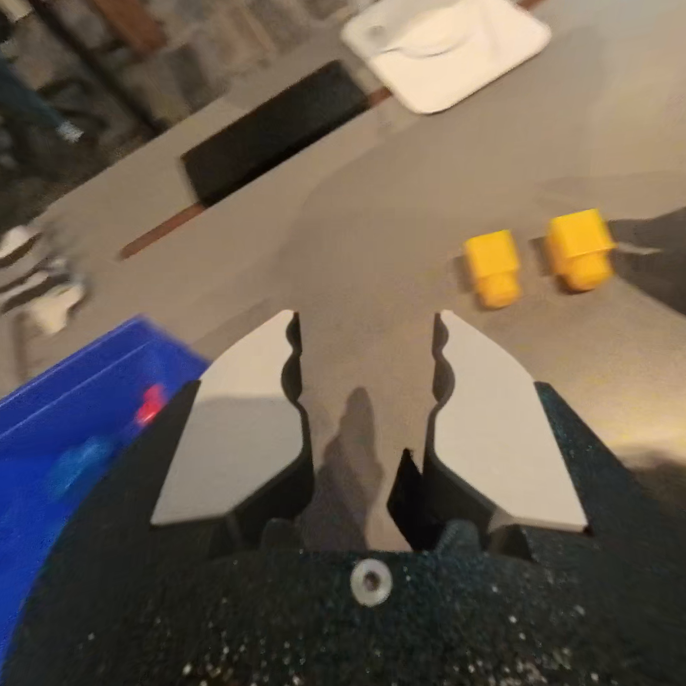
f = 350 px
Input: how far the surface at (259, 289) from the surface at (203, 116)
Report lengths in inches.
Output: 12.1 inches
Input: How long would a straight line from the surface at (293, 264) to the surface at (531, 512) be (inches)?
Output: 13.6 inches
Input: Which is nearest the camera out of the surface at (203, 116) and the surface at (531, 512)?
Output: the surface at (531, 512)
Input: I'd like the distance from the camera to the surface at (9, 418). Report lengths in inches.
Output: 11.9 inches
